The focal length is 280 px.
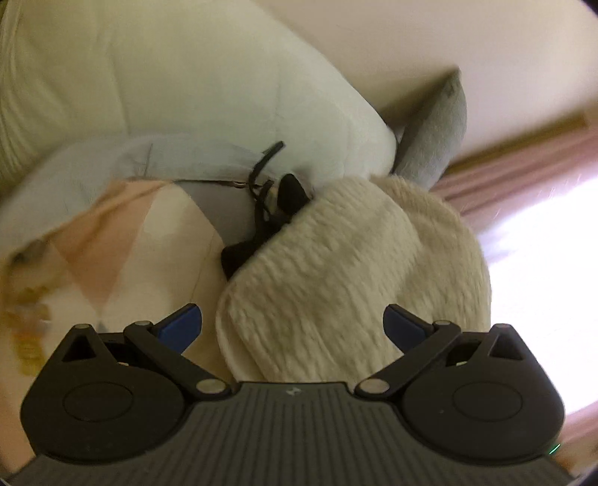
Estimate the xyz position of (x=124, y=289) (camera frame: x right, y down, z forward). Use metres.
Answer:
(-0.124, 0.037, 0.175)

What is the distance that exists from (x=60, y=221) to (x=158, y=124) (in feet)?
0.406

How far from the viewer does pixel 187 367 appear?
0.067 meters

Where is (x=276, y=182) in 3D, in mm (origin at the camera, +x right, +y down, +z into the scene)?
(-22, -71, 345)

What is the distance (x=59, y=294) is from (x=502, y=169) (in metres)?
2.102

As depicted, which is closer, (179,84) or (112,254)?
(112,254)

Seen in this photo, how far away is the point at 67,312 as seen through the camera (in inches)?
5.81

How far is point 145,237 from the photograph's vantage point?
19.3 centimetres

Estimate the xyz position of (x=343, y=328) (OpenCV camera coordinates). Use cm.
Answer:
(2.8, 5.1, 15.1)

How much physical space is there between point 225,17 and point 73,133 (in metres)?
0.173

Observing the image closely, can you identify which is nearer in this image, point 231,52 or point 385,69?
point 231,52

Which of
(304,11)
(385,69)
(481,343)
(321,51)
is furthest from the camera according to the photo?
(385,69)

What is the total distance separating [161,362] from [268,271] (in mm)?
111

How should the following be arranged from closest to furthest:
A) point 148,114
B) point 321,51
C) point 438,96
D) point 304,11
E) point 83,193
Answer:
1. point 83,193
2. point 148,114
3. point 304,11
4. point 321,51
5. point 438,96

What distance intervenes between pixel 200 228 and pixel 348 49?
19.56 inches

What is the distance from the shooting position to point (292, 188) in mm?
322

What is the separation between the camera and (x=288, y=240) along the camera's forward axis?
0.183 metres

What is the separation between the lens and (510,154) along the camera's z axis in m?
1.391

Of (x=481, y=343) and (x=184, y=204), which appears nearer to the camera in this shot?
(x=481, y=343)

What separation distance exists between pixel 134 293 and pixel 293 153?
0.277 metres

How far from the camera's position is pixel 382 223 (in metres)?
0.196

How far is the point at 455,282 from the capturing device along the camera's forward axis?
18.8 centimetres

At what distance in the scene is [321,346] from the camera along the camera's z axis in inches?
5.82
